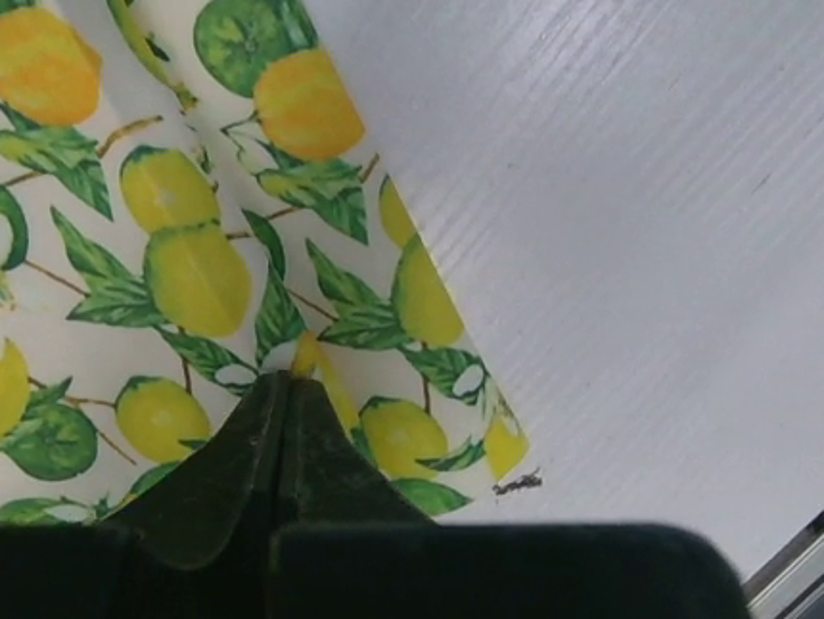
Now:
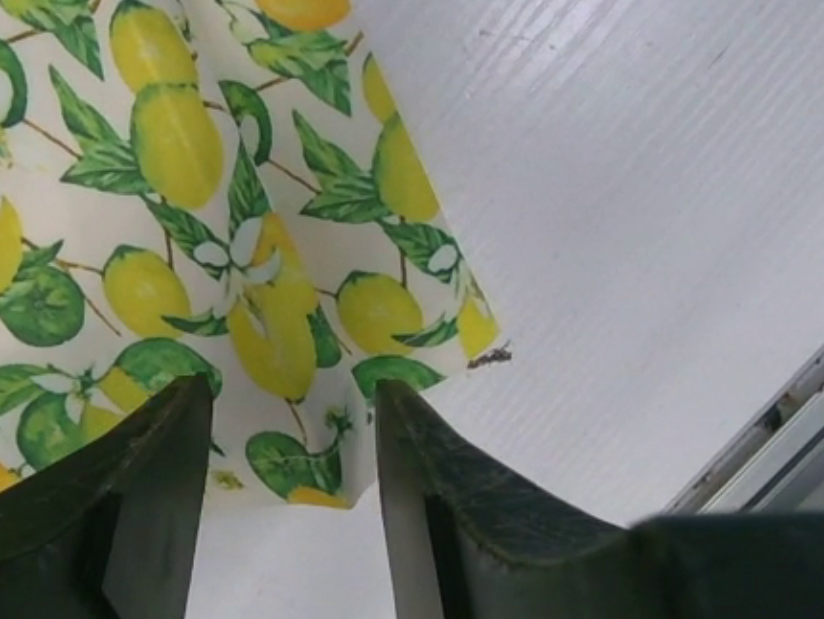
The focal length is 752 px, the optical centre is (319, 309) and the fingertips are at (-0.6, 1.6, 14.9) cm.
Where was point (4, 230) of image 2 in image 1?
[9, 371]
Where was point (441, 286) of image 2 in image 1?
[467, 409]
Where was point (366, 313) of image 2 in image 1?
[388, 438]
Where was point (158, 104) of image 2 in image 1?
[174, 245]
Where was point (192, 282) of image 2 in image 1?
[213, 404]
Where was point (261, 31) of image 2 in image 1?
[270, 162]
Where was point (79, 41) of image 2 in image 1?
[84, 183]
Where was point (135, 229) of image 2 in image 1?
[148, 359]
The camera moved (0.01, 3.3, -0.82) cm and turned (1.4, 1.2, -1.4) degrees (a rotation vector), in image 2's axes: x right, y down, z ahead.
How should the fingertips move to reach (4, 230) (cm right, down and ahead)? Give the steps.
In image 1: (9, 371)
Lens distortion: small
With the camera's turn undone = (9, 371) rotated by (-1.4, -1.2, 1.4) degrees = (-12, 382)
Parallax in y = 382 - 230 = 152 px
Pixels from centre = 382 - 309 = 73 px
Depth = (focal length * move down - pixels from centre * move ahead) / parallax = (752 * 3.3 - 73 * (-0.82)) / 152 = (2481.6 - (-59.86)) / 152 = 2541.46 / 152 = 16.7 cm
Right of the camera = (x - centre x) * depth / focal length = (4 - 319) * 16.7 / 752 = -7.0 cm
Down from the camera = (y - centre y) * depth / focal length = (230 - 309) * 16.7 / 752 = -1.8 cm
From the fingertips = (right, down, depth) - fingertips = (-7.0, -1.8, 16.7) - (-0.6, 1.6, 14.9) = (-6.4, -3.4, 1.8) cm
Between the fingers? no
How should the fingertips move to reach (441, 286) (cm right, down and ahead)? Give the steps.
In image 1: (467, 409)
Lens distortion: small
With the camera's turn undone = (467, 409) rotated by (-1.4, -1.2, 1.4) degrees = (449, 431)
Parallax in y = 431 - 286 = 145 px
Pixels from centre = 431 - 309 = 122 px
Depth = (focal length * move down - pixels from centre * move ahead) / parallax = (752 * 3.3 - 122 * (-0.82)) / 145 = (2481.6 - (-100.04)) / 145 = 2581.64 / 145 = 17.8 cm
Right of the camera = (x - centre x) * depth / focal length = (441 - 319) * 17.8 / 752 = 2.9 cm
Down from the camera = (y - centre y) * depth / focal length = (286 - 309) * 17.8 / 752 = -0.5 cm
From the fingertips = (right, down, depth) - fingertips = (2.9, -0.5, 17.8) - (-0.6, 1.6, 14.9) = (3.5, -2.1, 2.9) cm
Between the fingers? no
